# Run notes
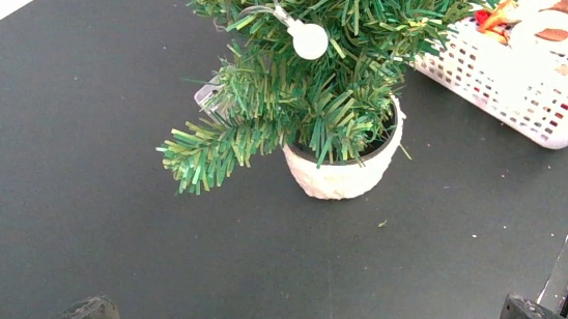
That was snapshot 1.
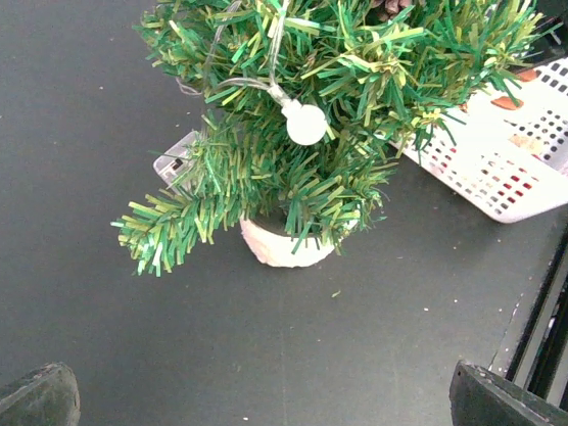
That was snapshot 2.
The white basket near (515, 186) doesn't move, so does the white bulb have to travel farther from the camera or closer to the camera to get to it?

farther

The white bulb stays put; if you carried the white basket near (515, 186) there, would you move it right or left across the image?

left

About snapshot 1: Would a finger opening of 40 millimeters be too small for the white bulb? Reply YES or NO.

NO

